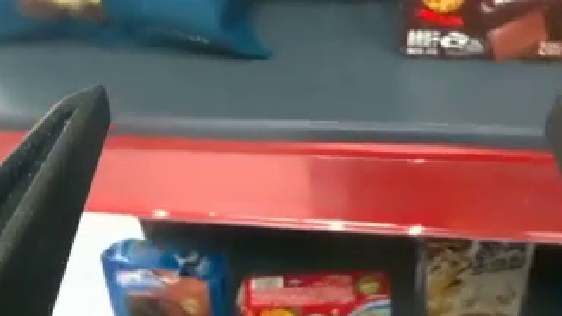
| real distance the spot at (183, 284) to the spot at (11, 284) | 55.4 cm |
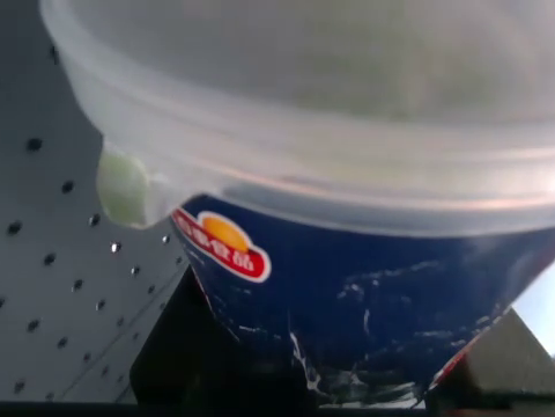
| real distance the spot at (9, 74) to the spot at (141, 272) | 12.9 cm |
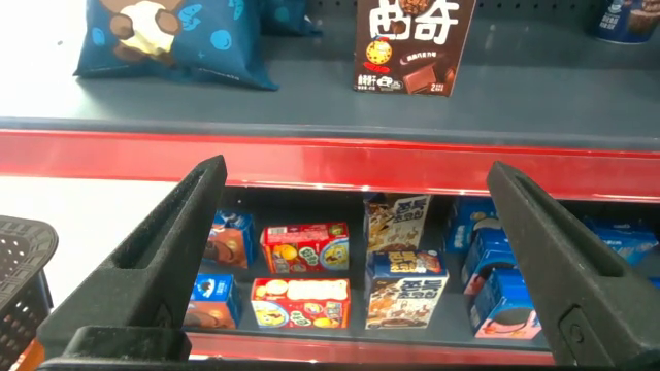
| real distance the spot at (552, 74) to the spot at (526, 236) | 33.3 cm |
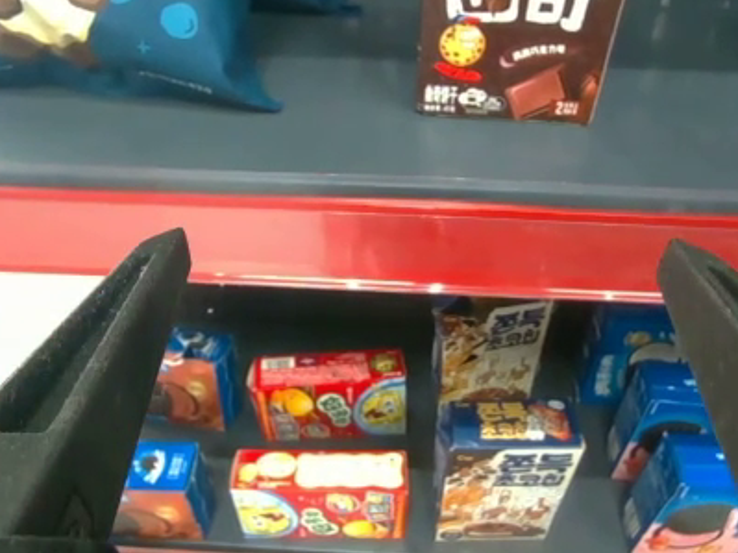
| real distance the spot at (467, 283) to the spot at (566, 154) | 8.1 cm |
